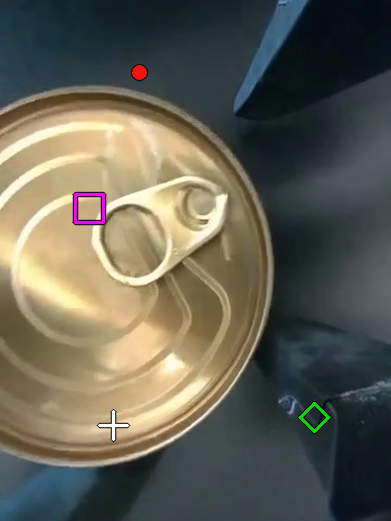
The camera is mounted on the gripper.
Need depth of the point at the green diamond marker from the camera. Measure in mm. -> 62 mm
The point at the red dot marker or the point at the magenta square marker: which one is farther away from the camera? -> the point at the red dot marker
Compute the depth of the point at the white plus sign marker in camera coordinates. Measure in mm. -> 86 mm
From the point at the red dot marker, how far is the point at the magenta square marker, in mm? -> 71 mm
